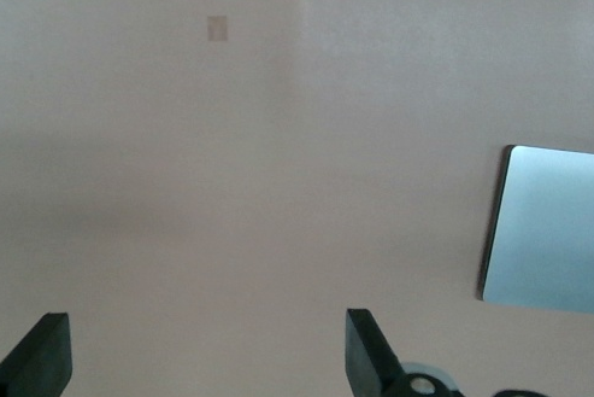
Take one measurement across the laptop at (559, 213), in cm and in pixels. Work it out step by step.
Actual span: about 20.9 cm
Opposite edges: (549, 307), (567, 150)
Span in pixels = sqrt((567 - 549)^2 + (307 - 150)^2) = 158 px
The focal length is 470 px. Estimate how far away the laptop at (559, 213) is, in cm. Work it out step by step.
Distance from the camera = focal length * actual span / span in pixels = 470 * 20.9 / 158 = 62.2 cm
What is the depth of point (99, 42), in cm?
55.9
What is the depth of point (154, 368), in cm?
62.0
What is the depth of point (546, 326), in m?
0.620
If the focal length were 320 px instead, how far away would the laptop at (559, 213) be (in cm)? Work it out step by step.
Distance from the camera = focal length * actual span / span in pixels = 320 * 20.9 / 158 = 42.3 cm
